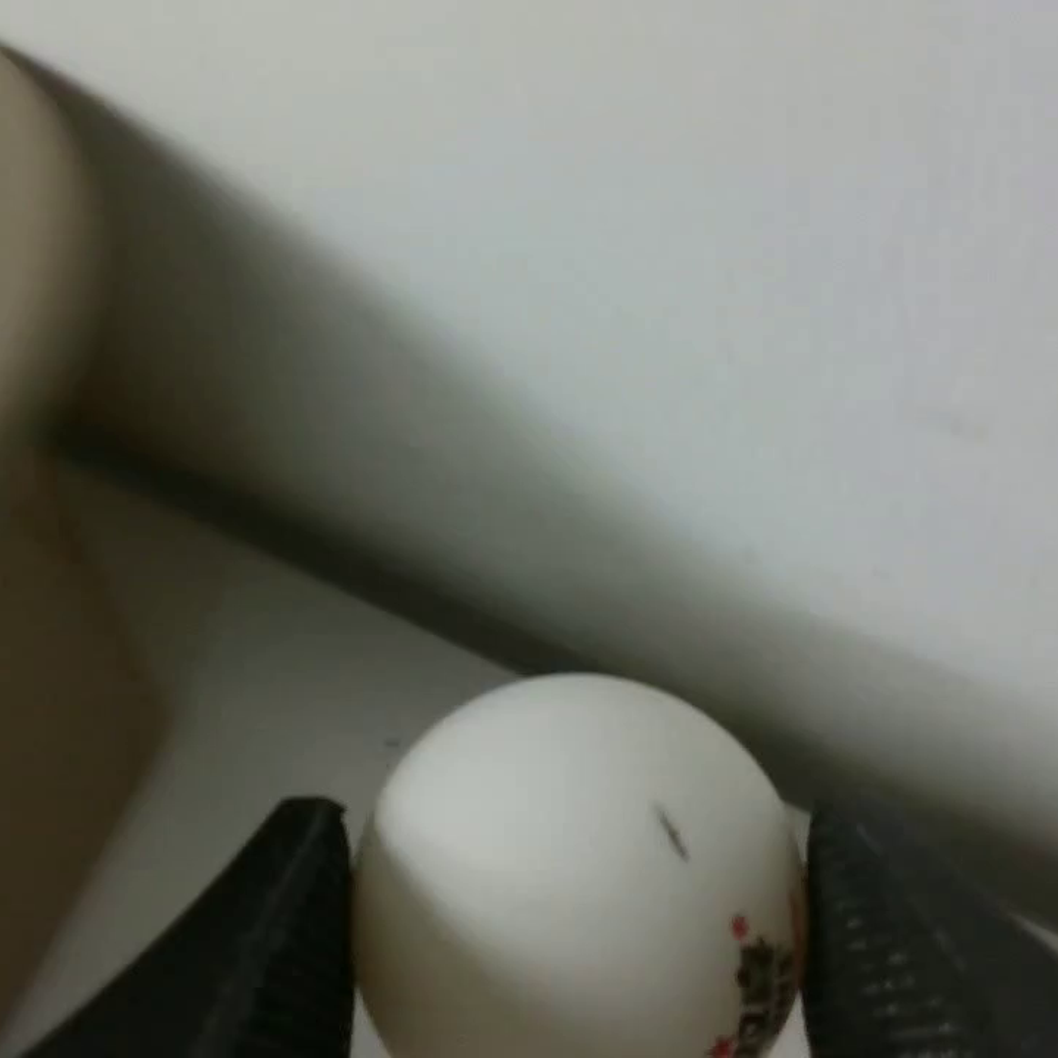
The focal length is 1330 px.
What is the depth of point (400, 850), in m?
0.105
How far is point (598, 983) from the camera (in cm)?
9.6
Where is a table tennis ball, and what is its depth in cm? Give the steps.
Location: (579, 894)
Edge pixels: (356, 866), (800, 866)
Apparent size = 800 - 356 = 444 px
Physical size ≈ 3.6 cm
Distance = focal length × physical size / apparent size = 1330 × 3.6 / 444 = 10.8 cm
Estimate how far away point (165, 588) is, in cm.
20.9
